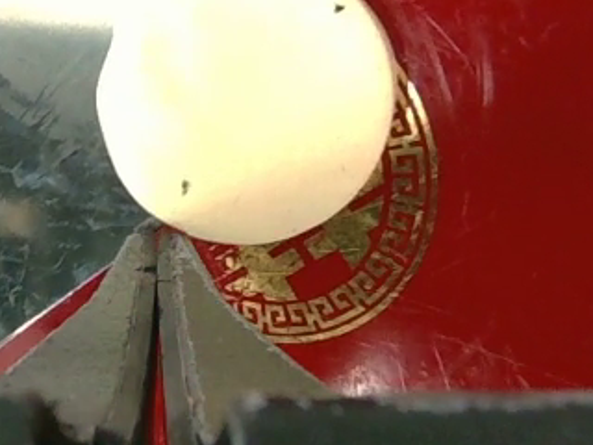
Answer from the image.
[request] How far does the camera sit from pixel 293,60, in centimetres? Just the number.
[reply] 13.4
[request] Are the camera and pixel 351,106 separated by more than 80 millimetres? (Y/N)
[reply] Y
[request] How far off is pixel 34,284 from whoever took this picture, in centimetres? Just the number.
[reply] 15.9
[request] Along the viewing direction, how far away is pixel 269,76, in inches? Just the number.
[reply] 5.3
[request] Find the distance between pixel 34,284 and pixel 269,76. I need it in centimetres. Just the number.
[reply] 6.6
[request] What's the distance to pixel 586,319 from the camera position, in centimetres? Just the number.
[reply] 13.9
